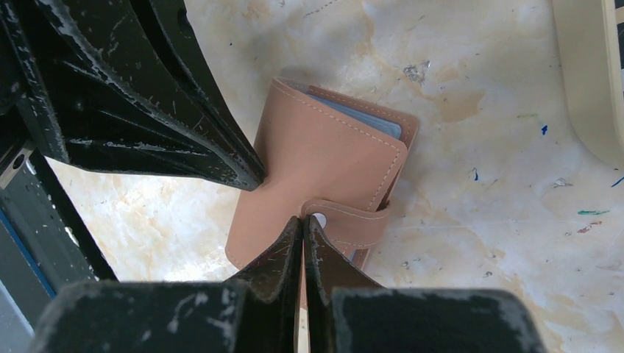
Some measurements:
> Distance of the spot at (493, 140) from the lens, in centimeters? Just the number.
14.8
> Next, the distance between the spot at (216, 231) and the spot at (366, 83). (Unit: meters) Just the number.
0.133
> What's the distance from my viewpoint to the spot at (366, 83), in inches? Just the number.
6.2
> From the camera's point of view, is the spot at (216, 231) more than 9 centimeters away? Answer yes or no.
yes
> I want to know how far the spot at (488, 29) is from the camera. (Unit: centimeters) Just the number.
13.7
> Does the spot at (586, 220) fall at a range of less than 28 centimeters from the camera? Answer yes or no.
yes
